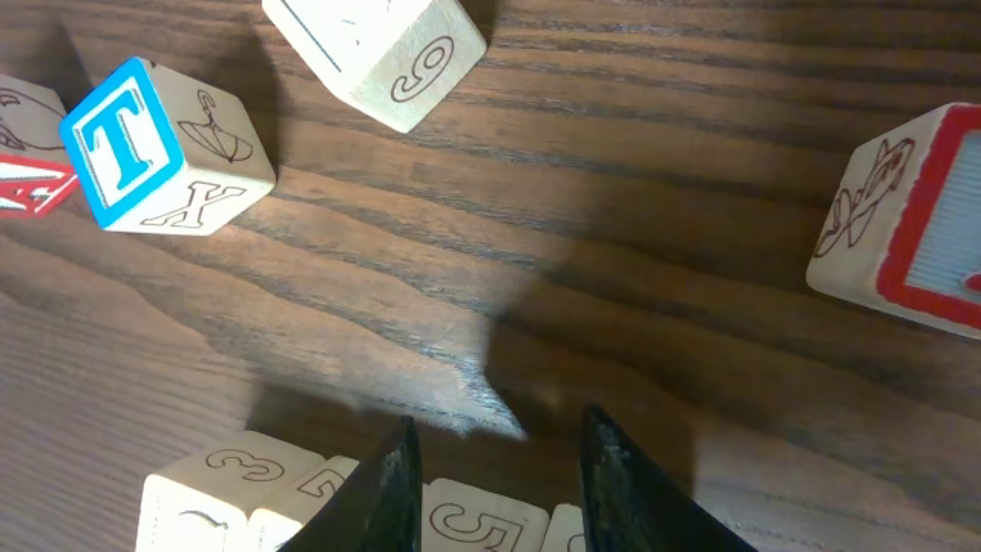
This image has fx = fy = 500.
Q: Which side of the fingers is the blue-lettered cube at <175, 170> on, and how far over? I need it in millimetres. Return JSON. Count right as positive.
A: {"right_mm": -68}
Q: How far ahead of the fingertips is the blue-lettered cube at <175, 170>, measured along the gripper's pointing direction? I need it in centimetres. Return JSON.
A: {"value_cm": 3.6}
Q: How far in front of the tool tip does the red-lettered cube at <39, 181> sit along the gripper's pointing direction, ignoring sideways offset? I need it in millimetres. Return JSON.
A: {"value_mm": 73}
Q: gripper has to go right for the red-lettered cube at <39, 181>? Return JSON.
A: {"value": false}
